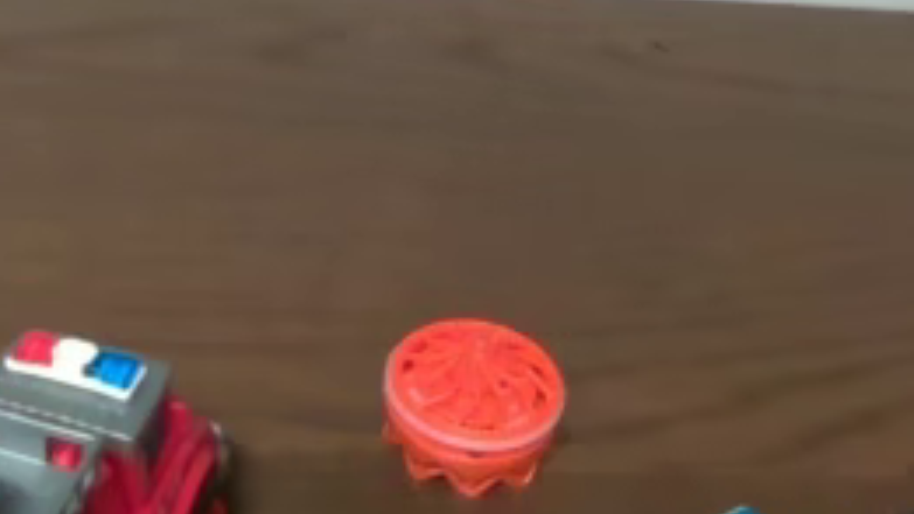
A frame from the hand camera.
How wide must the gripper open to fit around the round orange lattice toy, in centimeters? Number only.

5

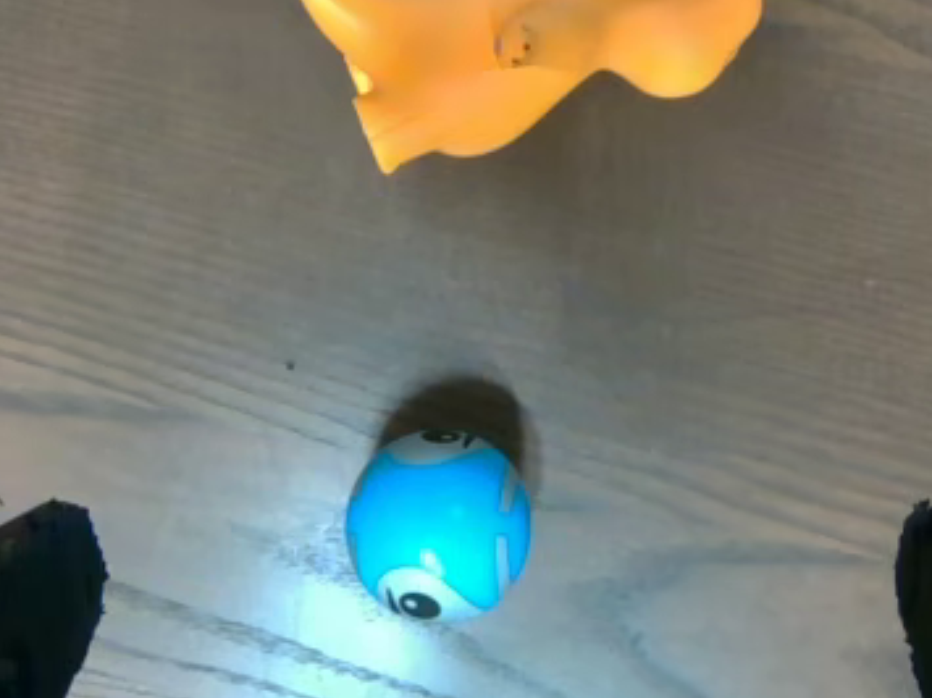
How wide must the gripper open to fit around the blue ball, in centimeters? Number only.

6

